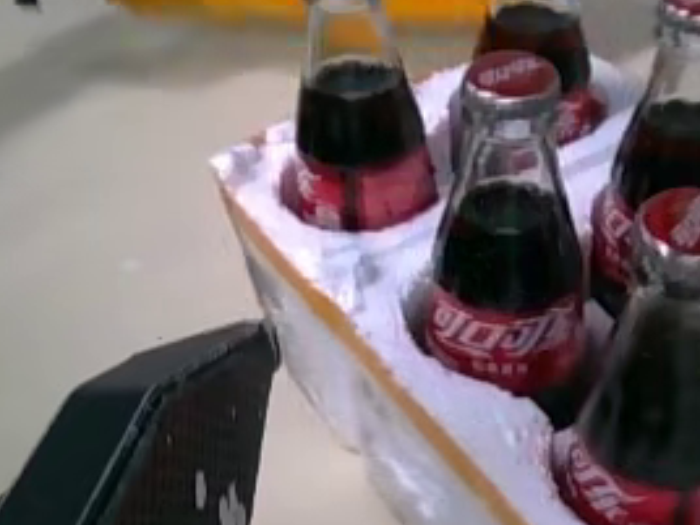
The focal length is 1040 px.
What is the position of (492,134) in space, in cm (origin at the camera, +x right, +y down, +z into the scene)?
(4.0, -3.6, 28.6)

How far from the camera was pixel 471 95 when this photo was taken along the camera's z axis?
0.933 ft

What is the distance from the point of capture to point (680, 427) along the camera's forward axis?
0.786 ft

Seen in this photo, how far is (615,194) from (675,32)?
59 millimetres

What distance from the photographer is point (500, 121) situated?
0.284 m

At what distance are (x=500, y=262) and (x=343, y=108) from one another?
0.298ft

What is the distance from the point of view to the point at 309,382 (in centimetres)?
41.0

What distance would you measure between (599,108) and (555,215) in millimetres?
110

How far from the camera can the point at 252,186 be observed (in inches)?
15.18

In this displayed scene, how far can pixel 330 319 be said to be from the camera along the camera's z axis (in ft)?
1.113

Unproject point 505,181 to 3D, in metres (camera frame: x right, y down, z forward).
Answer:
(0.045, -0.023, 0.292)

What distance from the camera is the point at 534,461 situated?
10.88 inches

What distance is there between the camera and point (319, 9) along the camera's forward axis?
0.355 meters

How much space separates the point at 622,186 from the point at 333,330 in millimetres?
107

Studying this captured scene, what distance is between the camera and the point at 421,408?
0.296 metres

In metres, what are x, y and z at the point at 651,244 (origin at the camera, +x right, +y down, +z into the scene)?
(0.067, -0.004, 0.224)
